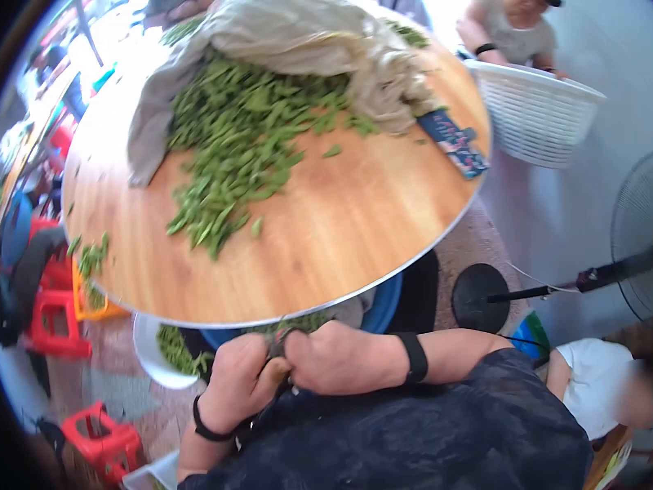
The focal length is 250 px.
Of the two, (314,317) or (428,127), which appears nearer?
(428,127)

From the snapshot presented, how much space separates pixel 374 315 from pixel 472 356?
22.3 centimetres

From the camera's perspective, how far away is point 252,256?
1.050 ft

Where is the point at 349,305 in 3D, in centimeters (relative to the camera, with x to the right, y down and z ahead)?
(4.4, 12.0, 49.0)

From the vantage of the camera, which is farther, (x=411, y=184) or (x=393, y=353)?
(x=411, y=184)

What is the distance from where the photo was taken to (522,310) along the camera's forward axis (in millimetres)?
1056

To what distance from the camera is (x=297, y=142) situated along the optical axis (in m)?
0.367

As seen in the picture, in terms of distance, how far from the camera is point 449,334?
272 millimetres

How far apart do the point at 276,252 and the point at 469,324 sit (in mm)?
1148

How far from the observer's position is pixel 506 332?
1.003 m

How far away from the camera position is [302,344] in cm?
21.9

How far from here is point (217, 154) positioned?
1.066ft

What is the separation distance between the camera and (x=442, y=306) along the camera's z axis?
106.1 cm

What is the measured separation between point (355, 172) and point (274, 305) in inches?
8.87

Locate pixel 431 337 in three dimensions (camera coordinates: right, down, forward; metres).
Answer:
(0.121, 0.110, 0.261)

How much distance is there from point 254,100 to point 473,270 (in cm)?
120.4

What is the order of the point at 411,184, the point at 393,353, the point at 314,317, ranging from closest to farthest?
1. the point at 393,353
2. the point at 411,184
3. the point at 314,317

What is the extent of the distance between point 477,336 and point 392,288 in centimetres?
20.2

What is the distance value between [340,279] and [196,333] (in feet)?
1.226

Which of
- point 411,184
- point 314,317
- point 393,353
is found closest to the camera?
point 393,353

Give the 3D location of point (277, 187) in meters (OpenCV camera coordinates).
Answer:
(-0.072, -0.081, 0.349)

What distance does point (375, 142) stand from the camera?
1.257 feet
